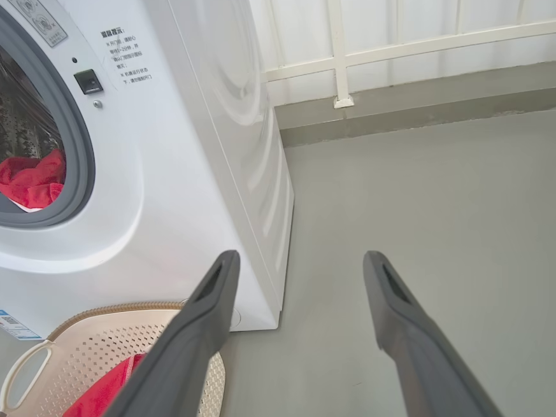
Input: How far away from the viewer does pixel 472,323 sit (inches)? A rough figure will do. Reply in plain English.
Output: Pixel 472,323 sits 19 inches from the camera.
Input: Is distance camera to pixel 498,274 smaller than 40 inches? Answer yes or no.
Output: yes
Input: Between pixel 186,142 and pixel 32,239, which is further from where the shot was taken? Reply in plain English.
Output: Of pixel 32,239 and pixel 186,142, the camera is farther from pixel 32,239.
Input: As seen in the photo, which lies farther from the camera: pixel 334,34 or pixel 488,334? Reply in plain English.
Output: Depth comparison of pixel 334,34 and pixel 488,334: the farther is pixel 334,34.
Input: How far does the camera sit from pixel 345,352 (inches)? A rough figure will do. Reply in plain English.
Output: From where the picture was taken, pixel 345,352 is about 20 inches away.
